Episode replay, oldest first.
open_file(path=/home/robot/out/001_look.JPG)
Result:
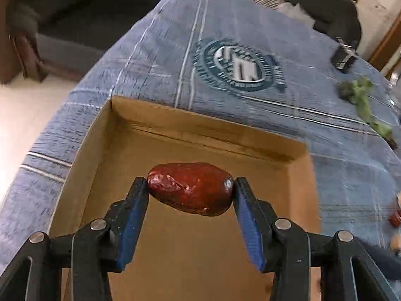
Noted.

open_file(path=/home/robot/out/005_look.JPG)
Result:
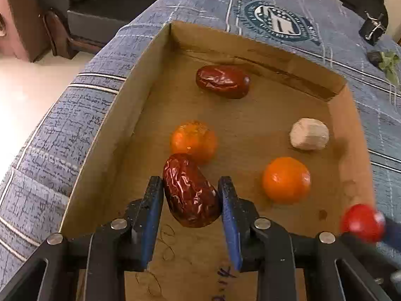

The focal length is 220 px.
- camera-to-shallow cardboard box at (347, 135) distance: 6.8 in
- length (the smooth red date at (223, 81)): 1.8 in
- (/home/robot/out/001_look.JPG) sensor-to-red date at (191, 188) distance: 4.0 in
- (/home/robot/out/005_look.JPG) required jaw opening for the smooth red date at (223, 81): 1.0 in
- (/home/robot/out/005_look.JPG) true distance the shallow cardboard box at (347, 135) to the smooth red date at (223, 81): 5.3 in
